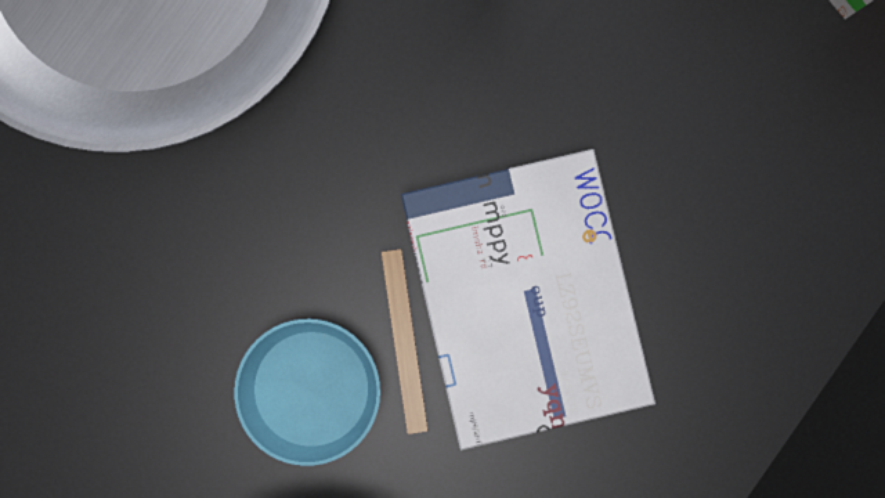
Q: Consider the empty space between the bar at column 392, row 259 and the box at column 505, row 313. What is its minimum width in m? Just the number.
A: 0.005
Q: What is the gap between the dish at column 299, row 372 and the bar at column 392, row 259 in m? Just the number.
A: 0.010
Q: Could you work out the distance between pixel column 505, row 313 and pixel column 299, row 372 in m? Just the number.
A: 0.092
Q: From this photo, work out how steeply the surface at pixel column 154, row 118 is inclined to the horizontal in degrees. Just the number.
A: 24
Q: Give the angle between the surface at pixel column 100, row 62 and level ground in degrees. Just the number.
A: 0
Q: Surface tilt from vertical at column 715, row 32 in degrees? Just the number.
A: 90
